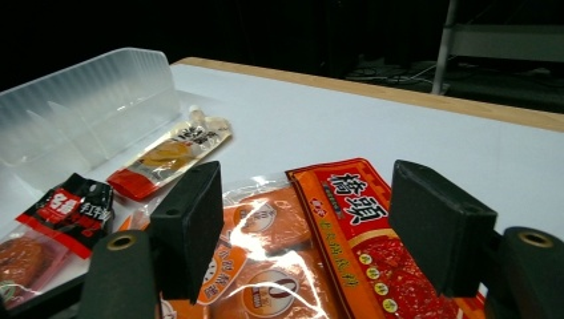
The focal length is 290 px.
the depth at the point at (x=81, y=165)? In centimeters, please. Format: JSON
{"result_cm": 36.1}
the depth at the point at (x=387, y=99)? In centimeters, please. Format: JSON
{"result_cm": 43.1}
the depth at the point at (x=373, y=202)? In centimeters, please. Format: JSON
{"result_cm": 25.2}
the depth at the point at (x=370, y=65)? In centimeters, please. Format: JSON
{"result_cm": 208.9}
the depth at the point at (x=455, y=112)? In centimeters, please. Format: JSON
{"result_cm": 35.0}
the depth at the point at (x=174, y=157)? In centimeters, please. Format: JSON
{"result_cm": 33.3}
